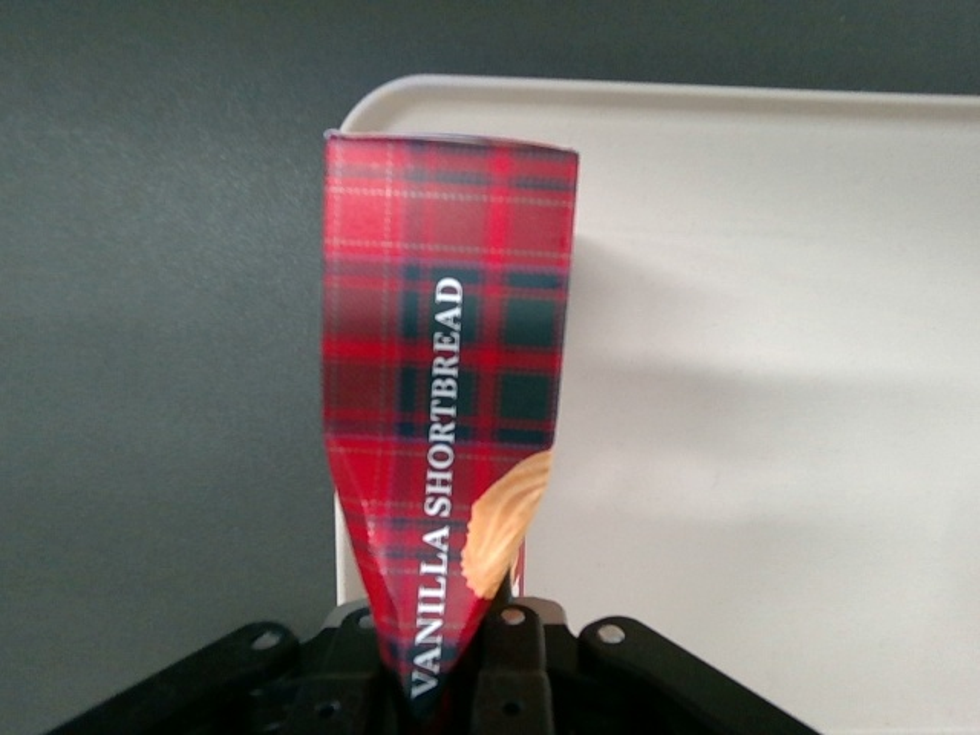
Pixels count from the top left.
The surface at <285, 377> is 0.0 in above the table.
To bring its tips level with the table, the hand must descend 2.8 in.
